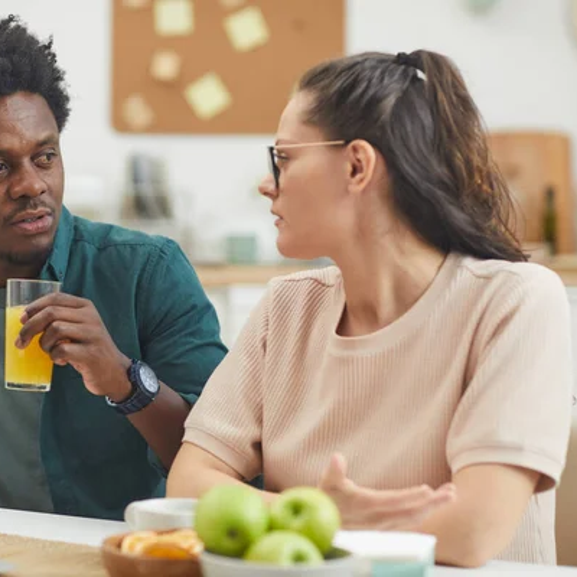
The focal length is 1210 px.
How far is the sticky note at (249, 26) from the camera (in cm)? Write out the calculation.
Edges: (238, 10), (255, 48)
True size ≈ 15.9 cm
Apparent size = √((255 - 238)² + (48 - 10)²) = 42 px
Distance from the camera = focal length · true size / apparent size = 1210 · 15.9 / 42 = 458.1 cm
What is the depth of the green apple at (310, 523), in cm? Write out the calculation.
Edges: (275, 499), (338, 530)
True size ≈ 6.1 cm
Apparent size = √((338 - 275)² + (530 - 499)²) = 70 px
Distance from the camera = focal length · true size / apparent size = 1210 · 6.1 / 70 = 105.4 cm
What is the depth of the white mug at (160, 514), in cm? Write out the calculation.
Edges: (124, 514), (194, 514)
True size ≈ 7.3 cm
Apparent size = 194 - 124 = 70 px
Distance from the camera = focal length · true size / apparent size = 1210 · 7.3 / 70 = 126.2 cm
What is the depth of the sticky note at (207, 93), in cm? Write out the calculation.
Edges: (190, 108), (225, 85)
True size ≈ 15.8 cm
Apparent size = √((225 - 190)² + (108 - 85)²) = 42 px
Distance from the camera = focal length · true size / apparent size = 1210 · 15.8 / 42 = 455.2 cm
